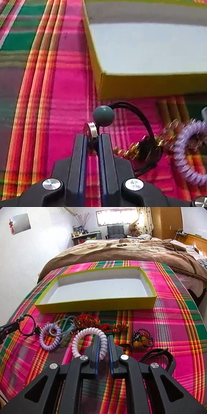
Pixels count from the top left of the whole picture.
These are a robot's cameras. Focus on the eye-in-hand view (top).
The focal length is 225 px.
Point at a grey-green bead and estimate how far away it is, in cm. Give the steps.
Position in the image: (104, 113)
Edge pixels: (92, 117), (114, 114)
Apparent size = sqrt((114 - 92)**2 + (117 - 114)**2) = 22 px
Actual size ~ 1.4 cm
Distance from the camera = focal length * actual size / apparent size = 225 * 1.4 / 22 = 14.3 cm
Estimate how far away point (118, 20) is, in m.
0.30
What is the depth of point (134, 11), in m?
0.30
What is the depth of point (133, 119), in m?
0.19
